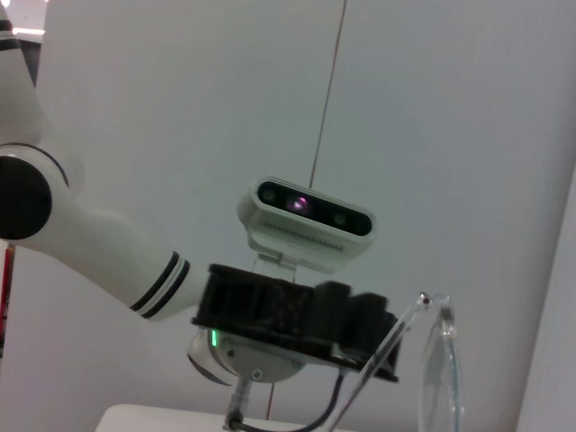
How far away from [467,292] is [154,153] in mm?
505

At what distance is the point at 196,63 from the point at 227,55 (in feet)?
0.141

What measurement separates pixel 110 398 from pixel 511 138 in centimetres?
68.2

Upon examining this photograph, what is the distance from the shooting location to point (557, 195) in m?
0.819

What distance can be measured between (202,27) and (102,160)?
22.5cm

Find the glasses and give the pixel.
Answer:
(442, 377)

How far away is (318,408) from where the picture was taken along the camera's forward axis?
2.717 feet

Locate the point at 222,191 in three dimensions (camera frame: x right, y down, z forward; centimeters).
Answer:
(-10.0, -3.7, 76.3)

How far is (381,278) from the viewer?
2.682ft

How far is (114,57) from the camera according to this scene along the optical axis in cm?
72.9

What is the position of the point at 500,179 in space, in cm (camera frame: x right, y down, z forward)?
(30.9, -5.7, 81.9)

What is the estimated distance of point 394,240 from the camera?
2.667 feet

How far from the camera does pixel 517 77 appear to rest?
803 millimetres

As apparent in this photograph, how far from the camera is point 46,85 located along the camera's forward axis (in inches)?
28.46

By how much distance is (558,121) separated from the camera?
0.816 meters
